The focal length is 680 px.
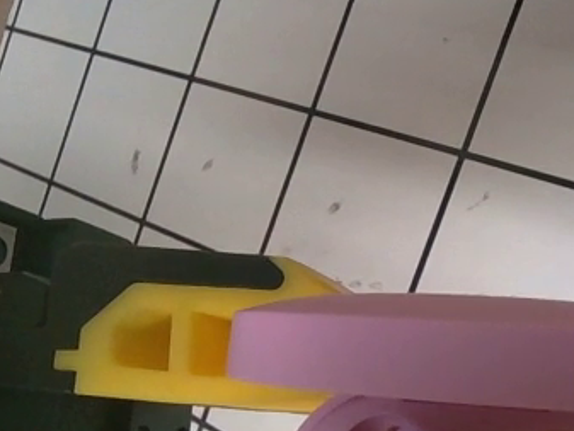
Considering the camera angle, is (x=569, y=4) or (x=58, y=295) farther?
(x=569, y=4)

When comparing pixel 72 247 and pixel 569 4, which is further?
pixel 569 4

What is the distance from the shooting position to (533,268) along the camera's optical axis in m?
0.321

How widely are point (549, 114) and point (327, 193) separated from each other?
12.9cm

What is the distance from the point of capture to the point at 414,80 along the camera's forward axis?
0.376m

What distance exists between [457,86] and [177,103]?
19.4cm

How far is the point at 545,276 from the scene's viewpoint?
31.7cm

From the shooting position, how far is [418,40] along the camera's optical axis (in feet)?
1.247

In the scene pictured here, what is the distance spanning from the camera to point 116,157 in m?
0.491

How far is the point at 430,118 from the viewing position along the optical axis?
14.44 inches

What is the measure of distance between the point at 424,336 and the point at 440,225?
29.7 centimetres

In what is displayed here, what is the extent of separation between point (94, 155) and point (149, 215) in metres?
0.072

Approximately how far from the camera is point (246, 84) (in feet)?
1.445

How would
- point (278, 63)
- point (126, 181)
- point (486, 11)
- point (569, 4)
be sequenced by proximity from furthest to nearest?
point (126, 181) > point (278, 63) > point (486, 11) > point (569, 4)

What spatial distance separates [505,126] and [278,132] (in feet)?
0.457

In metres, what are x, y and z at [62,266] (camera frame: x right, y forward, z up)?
(-0.038, 0.118, -0.009)

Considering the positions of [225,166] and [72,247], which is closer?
[72,247]

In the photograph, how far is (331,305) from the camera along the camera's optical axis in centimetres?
8.0

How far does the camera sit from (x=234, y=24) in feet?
1.491

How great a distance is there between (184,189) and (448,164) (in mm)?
180

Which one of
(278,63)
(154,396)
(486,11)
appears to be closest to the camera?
(154,396)

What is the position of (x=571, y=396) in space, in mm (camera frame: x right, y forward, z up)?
(27, 59, -17)

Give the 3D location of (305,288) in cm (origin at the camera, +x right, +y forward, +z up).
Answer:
(0.3, 11.1, -1.2)
